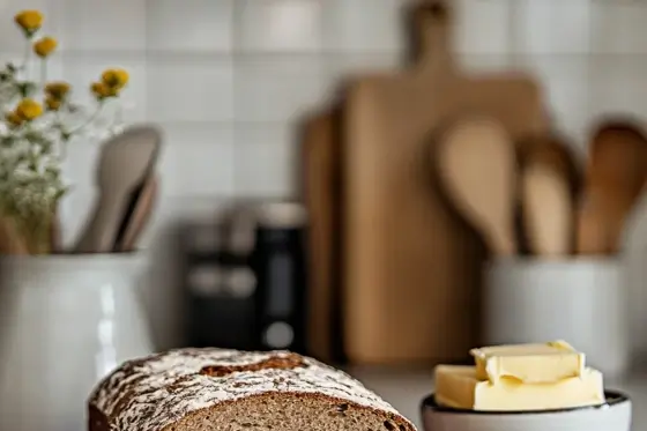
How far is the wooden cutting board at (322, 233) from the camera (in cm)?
178.1
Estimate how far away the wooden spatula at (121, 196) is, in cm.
124.1
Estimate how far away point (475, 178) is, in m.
1.682
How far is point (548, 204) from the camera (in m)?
1.659
